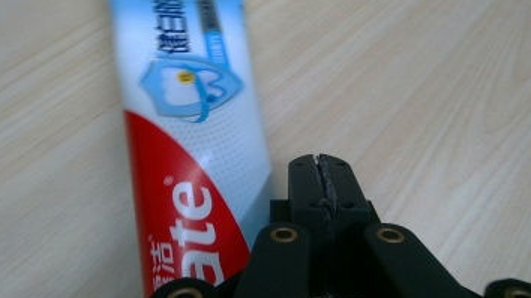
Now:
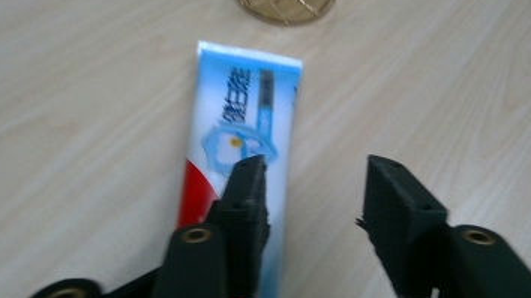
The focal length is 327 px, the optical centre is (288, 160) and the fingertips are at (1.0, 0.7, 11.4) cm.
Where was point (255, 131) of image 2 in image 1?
[207, 60]
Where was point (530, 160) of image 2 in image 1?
out of view
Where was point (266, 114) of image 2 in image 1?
[215, 39]
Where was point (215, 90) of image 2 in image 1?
[140, 19]
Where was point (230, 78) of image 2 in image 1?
[155, 3]
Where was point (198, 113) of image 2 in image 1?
[124, 50]
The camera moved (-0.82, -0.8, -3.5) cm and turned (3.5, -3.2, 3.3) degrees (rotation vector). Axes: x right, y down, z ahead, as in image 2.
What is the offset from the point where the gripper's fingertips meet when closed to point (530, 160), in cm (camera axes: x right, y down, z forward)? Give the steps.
Match in image 1: out of view, so can't triangulate
Depth: about 18.6 cm
Right of the camera = (x - centre x) * depth / focal length = (530 - 288) * 18.6 / 327 = 13.8 cm
Down from the camera = (y - centre y) * depth / focal length = (160 - 160) * 18.6 / 327 = 0.0 cm
From the fingertips = (right, down, depth) - fingertips = (13.8, 0.0, 18.6) - (1.0, 0.7, 11.4) = (12.8, -0.7, 7.2) cm
Would the fingertips close on that exact spot? no
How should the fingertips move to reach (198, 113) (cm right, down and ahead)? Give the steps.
Match in image 1: (124, 50)
Lens distortion: small
With the camera's turn undone = (124, 50) rotated by (-3.5, 3.2, -3.3) degrees = (144, 83)
Disparity in x = 144 - 198 = -54 px
Pixels from centre = 144 - 288 = -144 px
Depth = (focal length * move right - pixels from centre * move ahead) / disparity = (327 * (-0.82) - (-144) * (-3.5)) / (-54) = (-268.14 - 504) / (-54) = -772.14 / (-54) = 14.3 cm
Right of the camera = (x - centre x) * depth / focal length = (198 - 288) * 14.3 / 327 = -3.9 cm
Down from the camera = (y - centre y) * depth / focal length = (113 - 160) * 14.3 / 327 = -2.1 cm
From the fingertips = (right, down, depth) - fingertips = (-3.9, -2.1, 14.3) - (1.0, 0.7, 11.4) = (-4.9, -2.8, 2.9) cm
Would the fingertips close on that exact spot? no
